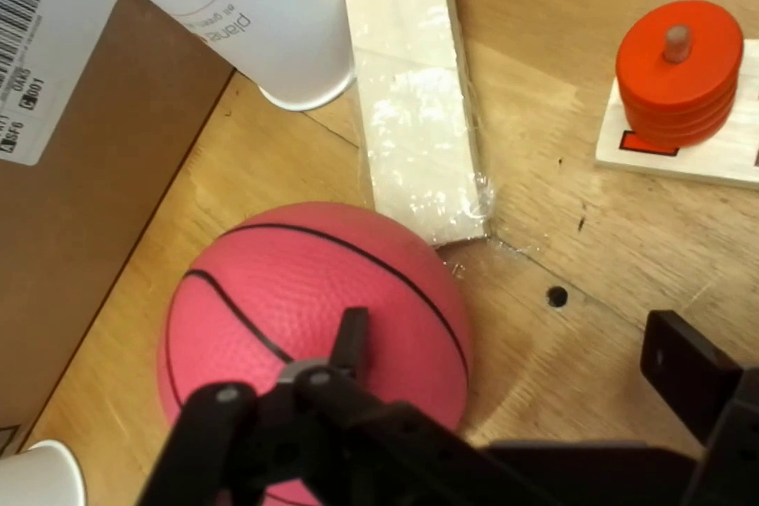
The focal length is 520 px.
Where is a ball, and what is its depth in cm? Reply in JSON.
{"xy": [316, 258], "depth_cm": 16.3}
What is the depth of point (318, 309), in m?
0.155
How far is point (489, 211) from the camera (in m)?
0.227
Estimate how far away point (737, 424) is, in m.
0.093
